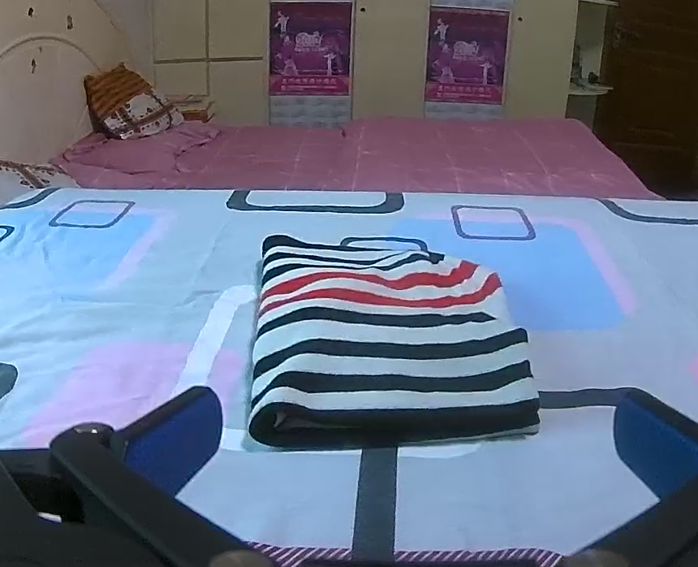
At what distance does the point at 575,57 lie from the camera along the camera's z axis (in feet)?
8.467

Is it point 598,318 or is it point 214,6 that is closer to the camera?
point 598,318

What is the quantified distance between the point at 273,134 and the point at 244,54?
0.734 m

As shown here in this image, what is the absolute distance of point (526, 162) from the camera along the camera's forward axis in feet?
5.742

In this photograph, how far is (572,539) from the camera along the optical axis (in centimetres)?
31.3

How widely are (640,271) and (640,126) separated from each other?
2.516m

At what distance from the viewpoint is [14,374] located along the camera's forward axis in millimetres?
451

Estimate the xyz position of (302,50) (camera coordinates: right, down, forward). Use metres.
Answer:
(-0.225, -1.037, 2.534)

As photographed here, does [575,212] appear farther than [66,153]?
No

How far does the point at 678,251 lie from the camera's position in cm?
65.9

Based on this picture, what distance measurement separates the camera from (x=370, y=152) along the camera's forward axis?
6.058 feet

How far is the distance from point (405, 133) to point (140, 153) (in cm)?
90.5

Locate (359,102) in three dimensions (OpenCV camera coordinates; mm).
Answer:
(42, -825, 2649)

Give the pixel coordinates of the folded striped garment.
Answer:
[389, 344]

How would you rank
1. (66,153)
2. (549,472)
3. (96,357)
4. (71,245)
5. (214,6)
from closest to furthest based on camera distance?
(549,472)
(96,357)
(71,245)
(66,153)
(214,6)

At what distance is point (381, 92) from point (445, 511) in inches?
97.94

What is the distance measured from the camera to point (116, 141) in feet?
6.275

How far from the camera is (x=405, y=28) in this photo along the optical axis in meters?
2.466
